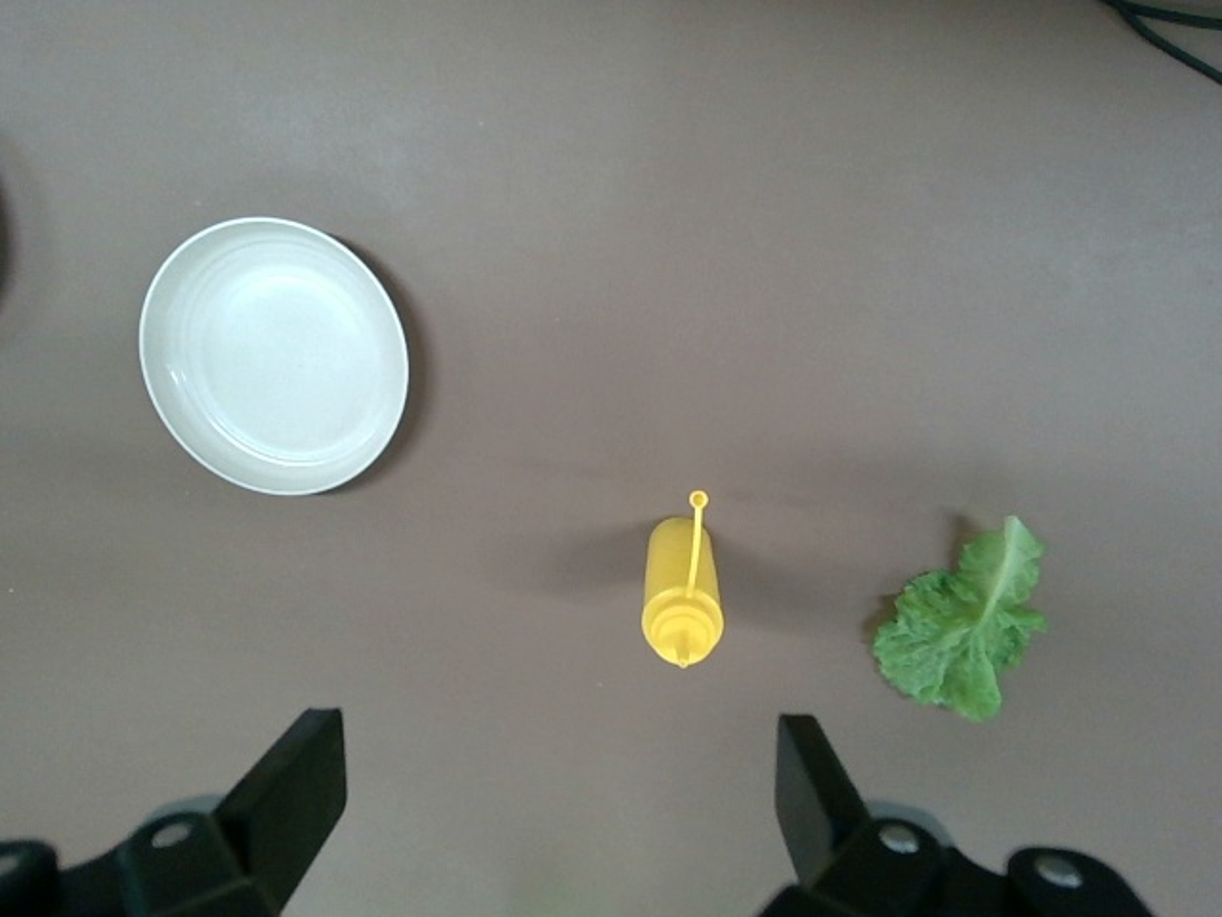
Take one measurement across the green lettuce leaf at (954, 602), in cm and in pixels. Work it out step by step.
Physical size ≈ 10.2 cm
Edges: (914, 579), (1028, 645)
Apparent size = √((1028 − 914)² + (645 − 579)²) = 132 px
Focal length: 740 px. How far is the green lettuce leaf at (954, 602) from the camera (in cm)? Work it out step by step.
Distance = focal length × physical size ÷ apparent size = 740 × 10.2 ÷ 132 = 57.2 cm
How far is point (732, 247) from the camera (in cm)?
51.6
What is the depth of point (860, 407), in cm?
53.7
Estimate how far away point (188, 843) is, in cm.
10.5
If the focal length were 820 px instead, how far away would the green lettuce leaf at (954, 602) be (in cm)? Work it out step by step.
Distance = focal length × physical size ÷ apparent size = 820 × 10.2 ÷ 132 = 63.4 cm
